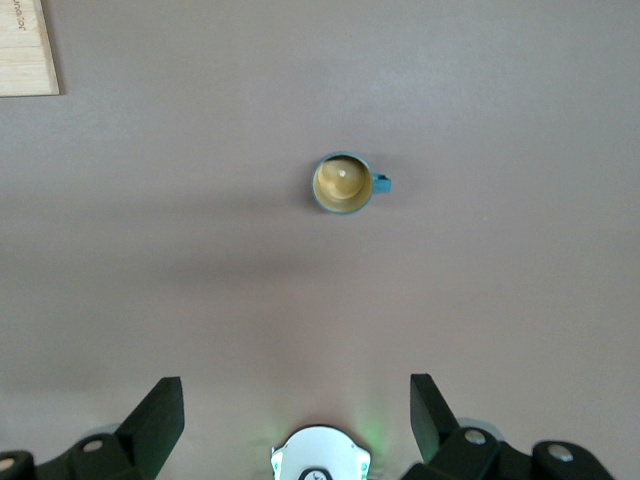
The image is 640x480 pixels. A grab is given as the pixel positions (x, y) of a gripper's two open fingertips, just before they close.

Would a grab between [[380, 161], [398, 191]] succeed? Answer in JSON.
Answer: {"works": false, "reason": "slips"}

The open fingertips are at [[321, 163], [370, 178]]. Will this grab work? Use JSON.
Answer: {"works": false, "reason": "too_narrow"}

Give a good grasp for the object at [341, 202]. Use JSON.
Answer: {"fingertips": [[343, 145], [375, 196]]}

